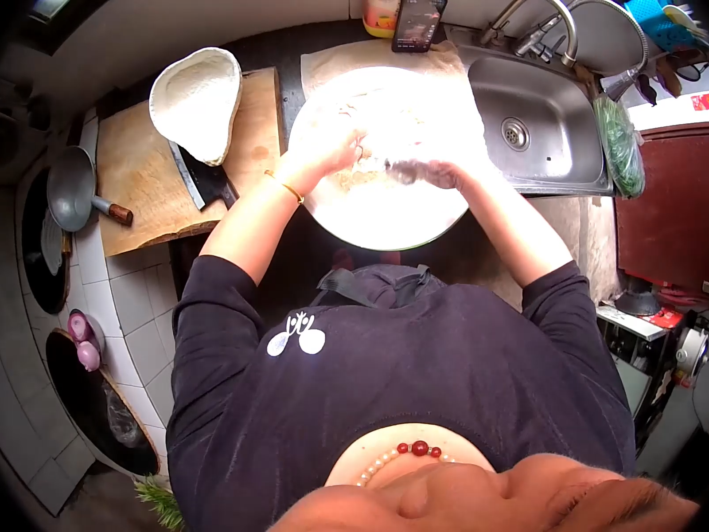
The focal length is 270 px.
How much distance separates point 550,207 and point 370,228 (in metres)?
1.557

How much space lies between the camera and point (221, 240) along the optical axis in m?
0.263

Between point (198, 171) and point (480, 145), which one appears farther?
point (480, 145)

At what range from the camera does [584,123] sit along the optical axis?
1.730ft

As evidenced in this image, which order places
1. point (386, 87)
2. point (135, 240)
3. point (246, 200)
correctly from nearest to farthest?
1. point (246, 200)
2. point (386, 87)
3. point (135, 240)

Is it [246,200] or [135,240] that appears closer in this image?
[246,200]

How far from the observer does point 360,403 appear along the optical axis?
0.187m

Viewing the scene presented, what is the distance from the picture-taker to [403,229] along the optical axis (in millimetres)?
401

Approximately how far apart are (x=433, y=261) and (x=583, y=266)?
1235 millimetres

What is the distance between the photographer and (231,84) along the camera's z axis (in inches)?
13.68

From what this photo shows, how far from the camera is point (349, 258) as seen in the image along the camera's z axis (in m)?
1.261

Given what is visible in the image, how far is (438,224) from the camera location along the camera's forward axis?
404 mm

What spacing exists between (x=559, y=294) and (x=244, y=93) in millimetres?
571

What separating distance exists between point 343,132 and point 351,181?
13.7cm

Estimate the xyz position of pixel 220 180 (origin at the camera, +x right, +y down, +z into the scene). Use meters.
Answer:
(-0.227, -0.145, 0.407)

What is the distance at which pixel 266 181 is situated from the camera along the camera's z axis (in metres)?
0.292

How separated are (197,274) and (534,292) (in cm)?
38.8

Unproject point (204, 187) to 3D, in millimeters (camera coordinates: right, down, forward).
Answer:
(-261, -136, 410)

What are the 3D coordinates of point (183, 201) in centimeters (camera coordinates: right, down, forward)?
(-31.6, -11.9, 42.3)

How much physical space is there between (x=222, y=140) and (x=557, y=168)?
89.1 centimetres

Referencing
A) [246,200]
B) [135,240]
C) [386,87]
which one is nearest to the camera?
[246,200]

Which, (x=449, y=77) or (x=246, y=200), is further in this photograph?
(x=449, y=77)

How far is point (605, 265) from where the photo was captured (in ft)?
4.613
